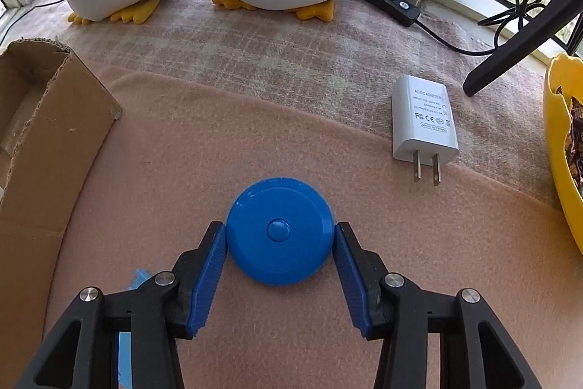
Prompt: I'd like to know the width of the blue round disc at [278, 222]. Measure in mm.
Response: Maybe 48 mm.

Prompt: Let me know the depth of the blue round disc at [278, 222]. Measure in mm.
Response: Maybe 115 mm.

